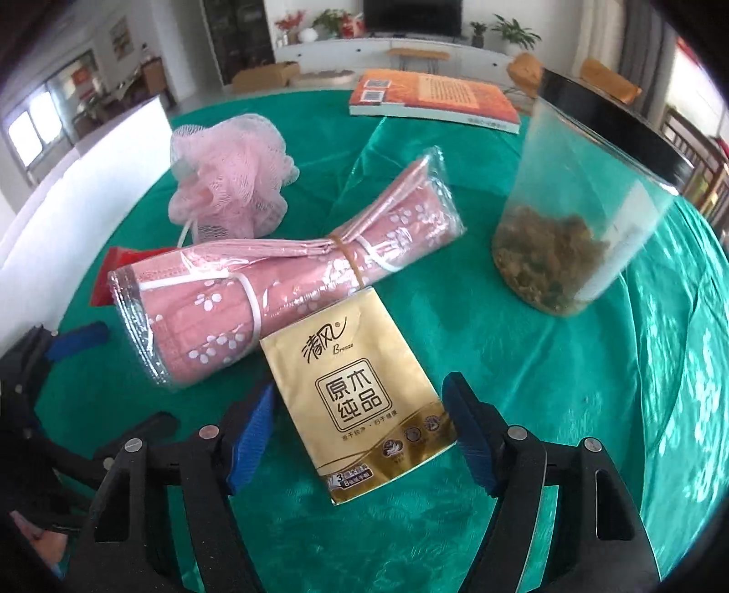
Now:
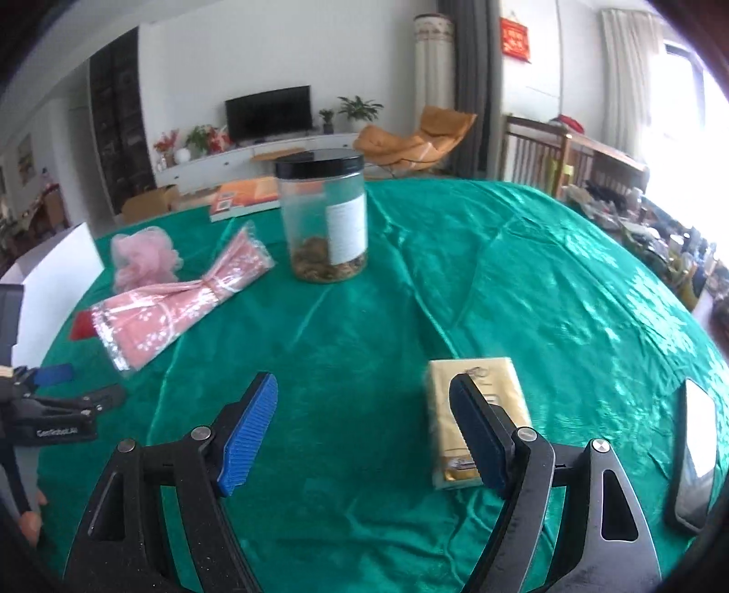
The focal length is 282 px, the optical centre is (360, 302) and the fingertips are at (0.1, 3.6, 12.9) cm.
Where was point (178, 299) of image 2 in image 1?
[281, 274]
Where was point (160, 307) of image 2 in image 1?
[240, 284]
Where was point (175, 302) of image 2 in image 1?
[273, 279]
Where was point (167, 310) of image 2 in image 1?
[254, 293]
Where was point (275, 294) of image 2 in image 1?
[465, 306]
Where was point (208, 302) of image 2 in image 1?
[341, 287]
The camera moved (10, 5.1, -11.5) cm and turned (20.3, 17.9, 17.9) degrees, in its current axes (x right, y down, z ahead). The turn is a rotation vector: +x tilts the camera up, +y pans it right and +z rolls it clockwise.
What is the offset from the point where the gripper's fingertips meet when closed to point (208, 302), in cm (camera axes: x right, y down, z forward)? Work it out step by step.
In image 1: (341, 287)
Lens distortion: significant, but it mostly cancels in the depth
Without the rotation = (341, 287) rotated by (-20.3, -17.9, -17.9) degrees = (257, 414)
Disparity in y = 414 − 302 = 112 px
Pixels from centre = 414 − 302 = 112 px
Depth = (focal length × move down − pixels from centre × move ahead) / disparity = (282 × 5.1 − 112 × (-11.5)) / 112 = (1438.2 − (-1288)) / 112 = 2726.2 / 112 = 24.3 cm
Right of the camera ≈ -14.5 cm
Down from the camera ≈ 0.0 cm
From the fingertips = (right, down, depth) − fingertips = (-14.5, 0.0, 24.3) − (0.1, 3.6, 12.9) = (-14.6, -3.6, 11.4) cm
Is that point where the fingertips would close? no
